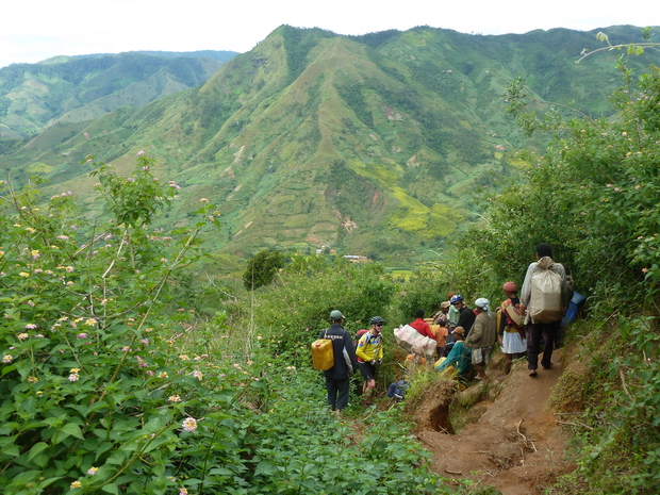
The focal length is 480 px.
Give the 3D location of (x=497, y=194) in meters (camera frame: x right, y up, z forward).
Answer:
(3.45, 1.10, 9.98)

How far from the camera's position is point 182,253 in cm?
304

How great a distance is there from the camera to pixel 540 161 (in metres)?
7.83

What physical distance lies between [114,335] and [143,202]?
1.20 m

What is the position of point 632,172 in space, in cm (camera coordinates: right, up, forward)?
(309, 76, 495)

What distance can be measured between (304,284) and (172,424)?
10.1 meters

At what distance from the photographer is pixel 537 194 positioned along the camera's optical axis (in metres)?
7.70

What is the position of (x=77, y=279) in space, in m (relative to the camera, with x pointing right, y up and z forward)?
(-1.93, -0.24, 3.71)

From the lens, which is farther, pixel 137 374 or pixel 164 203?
pixel 164 203

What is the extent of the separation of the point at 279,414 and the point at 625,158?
472cm

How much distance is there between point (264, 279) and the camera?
120 ft

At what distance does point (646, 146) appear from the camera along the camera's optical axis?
5449mm

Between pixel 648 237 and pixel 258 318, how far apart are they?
867 centimetres

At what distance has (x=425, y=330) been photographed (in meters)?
9.27

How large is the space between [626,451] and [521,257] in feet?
15.3

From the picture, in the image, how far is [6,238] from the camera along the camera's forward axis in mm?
3250

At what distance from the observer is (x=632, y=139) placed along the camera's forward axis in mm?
5777

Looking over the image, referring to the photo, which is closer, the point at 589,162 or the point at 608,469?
the point at 608,469

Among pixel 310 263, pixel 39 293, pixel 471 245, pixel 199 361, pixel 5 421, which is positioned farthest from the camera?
pixel 310 263

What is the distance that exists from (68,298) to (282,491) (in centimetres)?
189

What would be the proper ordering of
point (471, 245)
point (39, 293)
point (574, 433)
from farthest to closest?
1. point (471, 245)
2. point (574, 433)
3. point (39, 293)

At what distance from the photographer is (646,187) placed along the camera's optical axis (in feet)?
14.9

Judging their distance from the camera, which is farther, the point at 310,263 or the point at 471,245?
the point at 310,263
